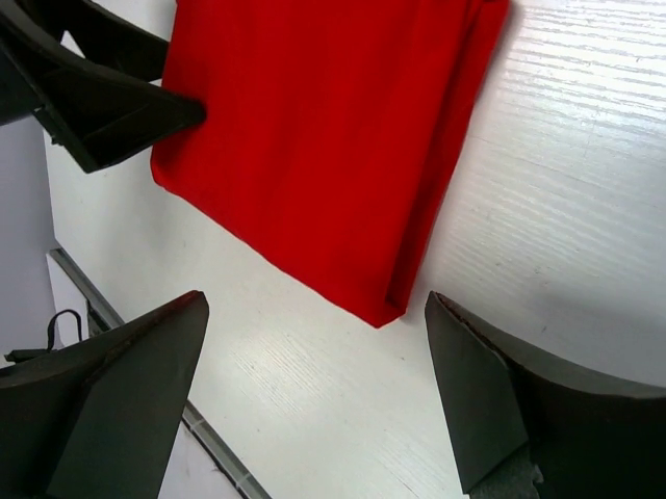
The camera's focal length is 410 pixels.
Prompt: After a 0.3 m push forward along its pointing axis, is the end effector still shy of the red cloth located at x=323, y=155?
Response: No

Prompt: am I lined up on the red cloth to within 0.009 m
Response: No

